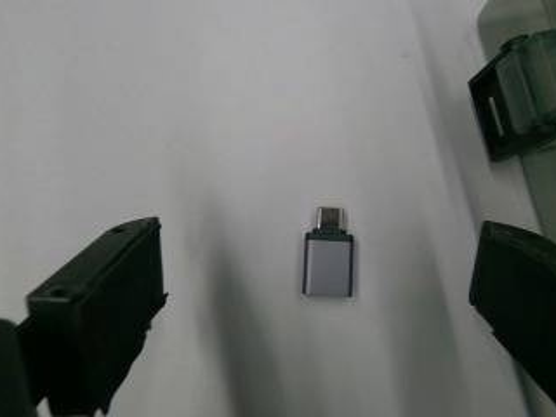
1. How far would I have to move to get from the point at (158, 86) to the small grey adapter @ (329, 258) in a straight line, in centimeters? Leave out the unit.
8
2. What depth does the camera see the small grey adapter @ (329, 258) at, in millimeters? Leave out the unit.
112
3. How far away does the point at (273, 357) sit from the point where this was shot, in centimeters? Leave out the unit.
11
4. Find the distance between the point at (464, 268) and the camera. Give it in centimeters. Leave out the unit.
12
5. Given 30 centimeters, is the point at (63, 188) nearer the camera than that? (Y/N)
Y
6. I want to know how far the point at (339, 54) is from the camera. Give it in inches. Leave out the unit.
5
